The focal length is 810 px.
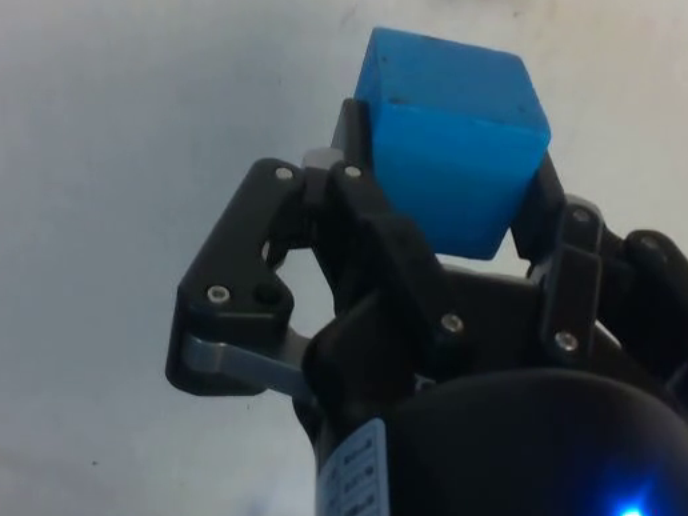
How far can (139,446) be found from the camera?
0.593 metres

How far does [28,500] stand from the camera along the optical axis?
24.85 inches

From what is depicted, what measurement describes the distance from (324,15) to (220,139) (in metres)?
0.088

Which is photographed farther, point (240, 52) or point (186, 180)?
point (186, 180)

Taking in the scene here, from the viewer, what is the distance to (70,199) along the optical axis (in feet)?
1.498

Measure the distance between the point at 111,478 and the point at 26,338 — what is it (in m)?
0.151

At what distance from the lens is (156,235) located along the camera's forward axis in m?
0.474

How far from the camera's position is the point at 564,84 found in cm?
42.2

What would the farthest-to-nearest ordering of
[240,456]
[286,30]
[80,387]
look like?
1. [240,456]
2. [80,387]
3. [286,30]

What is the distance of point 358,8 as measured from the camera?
393mm

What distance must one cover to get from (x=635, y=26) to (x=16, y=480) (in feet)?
1.727

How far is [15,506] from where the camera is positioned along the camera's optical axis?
635 millimetres

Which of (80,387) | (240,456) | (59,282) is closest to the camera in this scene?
(59,282)

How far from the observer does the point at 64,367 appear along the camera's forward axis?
54.0cm

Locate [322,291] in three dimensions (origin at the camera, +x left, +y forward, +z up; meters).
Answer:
(0.014, 0.506, -0.021)

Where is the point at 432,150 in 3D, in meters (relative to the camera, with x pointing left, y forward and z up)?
(-0.022, 0.204, 0.027)

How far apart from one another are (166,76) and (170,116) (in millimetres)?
22

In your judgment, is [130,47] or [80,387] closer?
[130,47]

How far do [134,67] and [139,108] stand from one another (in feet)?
0.075

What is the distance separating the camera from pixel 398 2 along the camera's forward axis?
0.392 meters

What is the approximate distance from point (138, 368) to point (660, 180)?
34.7 centimetres

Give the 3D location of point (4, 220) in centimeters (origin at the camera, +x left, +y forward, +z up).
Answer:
(19.3, 46.5, 2.1)

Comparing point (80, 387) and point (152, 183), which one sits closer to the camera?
point (152, 183)
